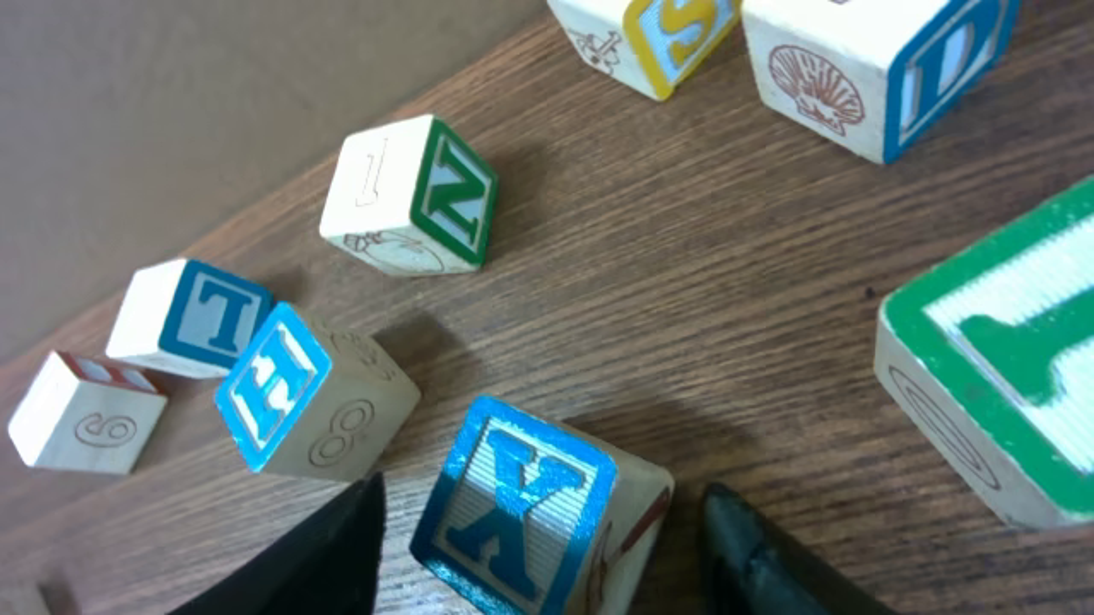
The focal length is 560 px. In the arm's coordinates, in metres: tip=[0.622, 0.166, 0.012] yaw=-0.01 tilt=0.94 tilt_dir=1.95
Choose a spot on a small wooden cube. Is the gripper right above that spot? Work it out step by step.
Small wooden cube: at (537, 530)
Going straight down, the gripper lands at: (540, 509)
Offset right in the picture ~ 0.005 m
Offset up in the picture ~ -0.004 m
Picture right, in the arm's axes = (cos(yaw), sin(yaw)) = (cos(-0.01), sin(-0.01)) = (1.000, -0.010)
Picture up, in the arm's axes = (-sin(yaw), cos(yaw)) = (0.010, 1.000)
Move = offset right * picture right + offset up * picture up = 0.005 * (1.000, -0.010) + (-0.004) * (0.010, 1.000) = (0.005, -0.004) m
Goal = tip + move = (0.622, 0.166) + (0.005, -0.004) = (0.627, 0.162) m
Length of the move = sqrt(0.005**2 + (-0.004)**2) = 0.006 m
Lined up (within 0.02 m)? 0.006 < 0.02, so yes
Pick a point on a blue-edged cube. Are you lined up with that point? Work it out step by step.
Blue-edged cube: at (317, 395)
Going straight down, the gripper lands at: (540, 509)
Offset right in the picture ~ -0.049 m
Offset up in the picture ~ 0.024 m
Picture right, in the arm's axes = (cos(yaw), sin(yaw)) = (cos(-0.01), sin(-0.01)) = (1.000, -0.010)
Picture up, in the arm's axes = (-sin(yaw), cos(yaw)) = (0.010, 1.000)
Move = offset right * picture right + offset up * picture up = -0.049 * (1.000, -0.010) + 0.024 * (0.010, 1.000) = (-0.049, 0.024) m
Goal = tip + move = (0.622, 0.166) + (-0.049, 0.024) = (0.573, 0.190) m
Length of the move = sqrt((-0.049)**2 + 0.024**2) = 0.055 m
Lined up (within 0.02 m)? 0.055 >= 0.02, so no
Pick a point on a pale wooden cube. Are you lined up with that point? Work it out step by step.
Pale wooden cube: at (867, 65)
Going straight down, the gripper lands at: (540, 509)
Offset right in the picture ~ 0.062 m
Offset up in the picture ~ 0.063 m
Picture right, in the arm's axes = (cos(yaw), sin(yaw)) = (cos(-0.01), sin(-0.01)) = (1.000, -0.010)
Picture up, in the arm's axes = (-sin(yaw), cos(yaw)) = (0.010, 1.000)
Move = offset right * picture right + offset up * picture up = 0.062 * (1.000, -0.010) + 0.063 * (0.010, 1.000) = (0.063, 0.062) m
Goal = tip + move = (0.622, 0.166) + (0.063, 0.062) = (0.685, 0.228) m
Length of the move = sqrt(0.063**2 + 0.062**2) = 0.088 m
Lined up (within 0.02 m)? 0.088 >= 0.02, so no
